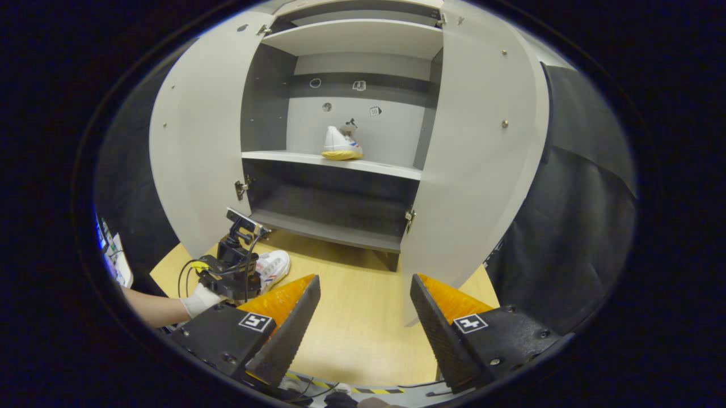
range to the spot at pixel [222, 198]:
13.6 inches
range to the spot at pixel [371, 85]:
18.7 inches
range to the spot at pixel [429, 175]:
12.5 inches
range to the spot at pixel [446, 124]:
9.6 inches
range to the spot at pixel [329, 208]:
22.7 inches
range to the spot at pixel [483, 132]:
5.6 inches
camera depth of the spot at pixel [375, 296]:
16.6 inches
